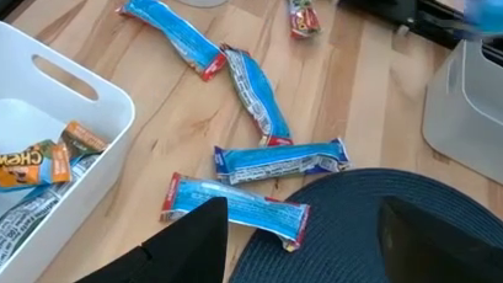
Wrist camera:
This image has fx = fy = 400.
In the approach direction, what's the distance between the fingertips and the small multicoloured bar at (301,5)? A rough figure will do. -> I'd say 44 centimetres.
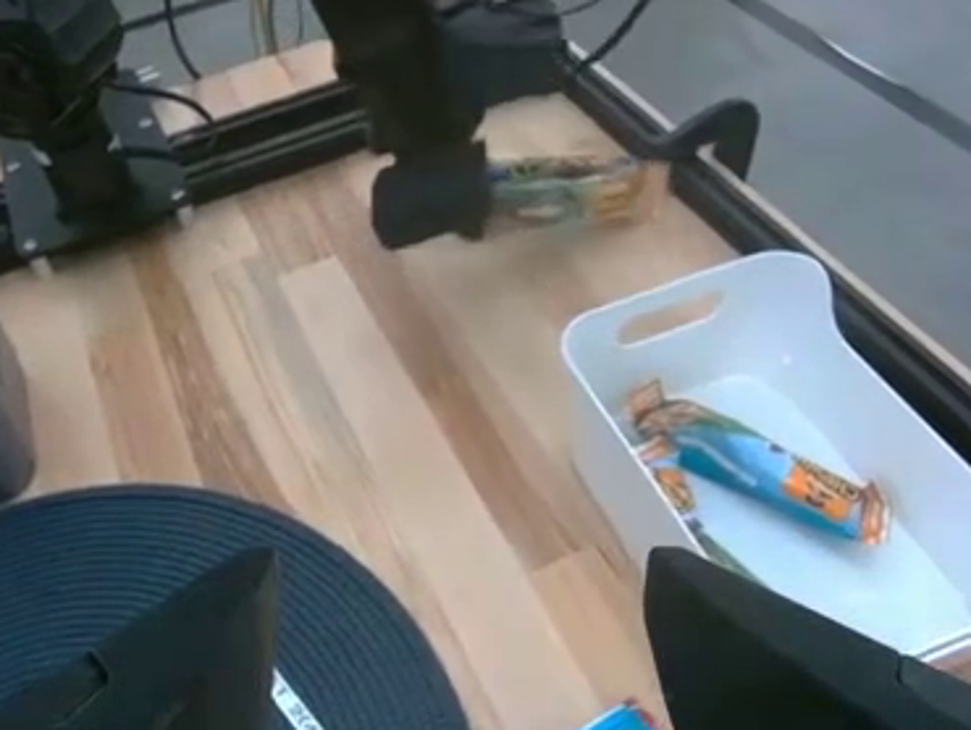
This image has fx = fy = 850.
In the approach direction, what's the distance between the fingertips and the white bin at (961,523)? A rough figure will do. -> I'd say 24 centimetres.
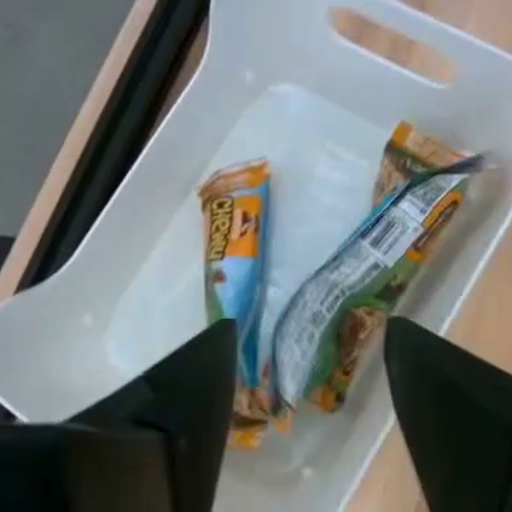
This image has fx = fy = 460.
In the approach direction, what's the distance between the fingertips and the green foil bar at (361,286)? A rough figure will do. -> I'd say 8 centimetres.
